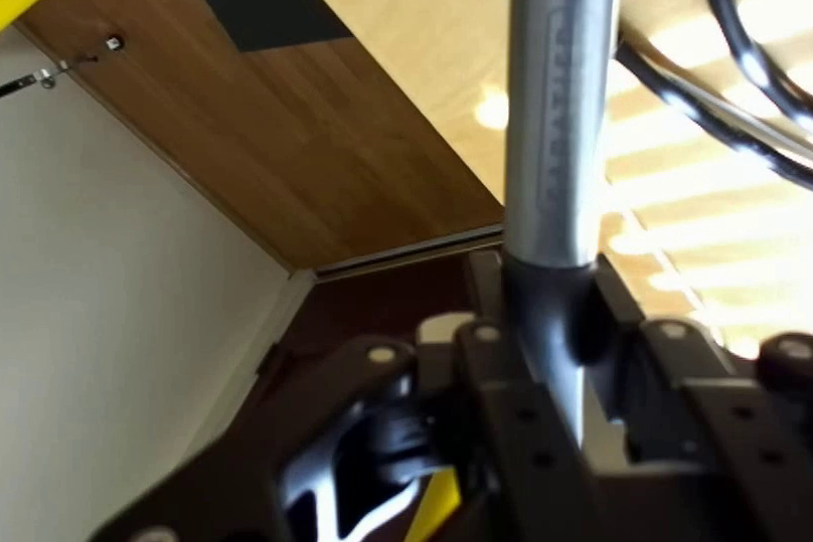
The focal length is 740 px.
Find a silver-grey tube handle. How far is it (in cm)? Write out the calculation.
Position in the image: (565, 75)
Edges: (509, 54), (612, 57)
Apparent size = sqrt((612 - 509)^2 + (57 - 54)^2) = 103 px
Physical size: about 1.9 cm
Depth = focal length * physical size / apparent size = 740 * 1.9 / 103 = 13.7 cm
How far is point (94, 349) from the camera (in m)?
1.70
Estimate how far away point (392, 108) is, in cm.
147.4
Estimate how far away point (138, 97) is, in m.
1.79
